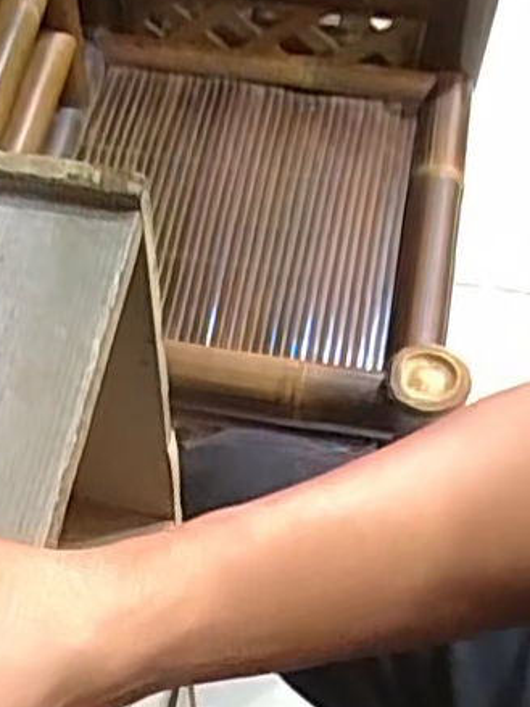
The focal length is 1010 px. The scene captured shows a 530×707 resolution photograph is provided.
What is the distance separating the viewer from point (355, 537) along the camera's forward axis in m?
0.300

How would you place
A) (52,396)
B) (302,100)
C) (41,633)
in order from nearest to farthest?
(41,633) < (52,396) < (302,100)

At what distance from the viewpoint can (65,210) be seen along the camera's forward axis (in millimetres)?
362

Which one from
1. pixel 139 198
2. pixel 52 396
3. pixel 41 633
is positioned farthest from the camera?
pixel 139 198

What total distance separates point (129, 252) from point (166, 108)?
88.5cm

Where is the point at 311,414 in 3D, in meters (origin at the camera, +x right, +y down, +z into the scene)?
(0.040, 0.054, 0.886)

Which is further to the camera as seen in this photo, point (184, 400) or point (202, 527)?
point (184, 400)

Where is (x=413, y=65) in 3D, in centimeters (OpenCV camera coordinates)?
(17.7, -34.4, 128.2)

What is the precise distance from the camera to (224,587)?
0.267 metres

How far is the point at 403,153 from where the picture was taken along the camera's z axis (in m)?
1.197

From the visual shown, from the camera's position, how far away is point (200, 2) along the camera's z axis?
48.07 inches

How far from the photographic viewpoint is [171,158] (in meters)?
1.154

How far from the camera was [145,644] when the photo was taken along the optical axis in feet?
0.813

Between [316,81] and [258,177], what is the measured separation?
14.2 cm

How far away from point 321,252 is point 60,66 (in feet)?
1.106

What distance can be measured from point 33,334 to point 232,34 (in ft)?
3.289

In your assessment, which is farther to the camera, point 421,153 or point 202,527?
point 421,153

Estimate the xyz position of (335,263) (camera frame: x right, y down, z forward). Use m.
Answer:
(0.077, -0.097, 1.137)

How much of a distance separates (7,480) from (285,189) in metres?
0.911

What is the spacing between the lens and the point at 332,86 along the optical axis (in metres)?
1.225

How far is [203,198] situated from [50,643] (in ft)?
3.099

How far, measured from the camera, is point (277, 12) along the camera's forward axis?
1235 mm

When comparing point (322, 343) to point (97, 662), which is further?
point (322, 343)
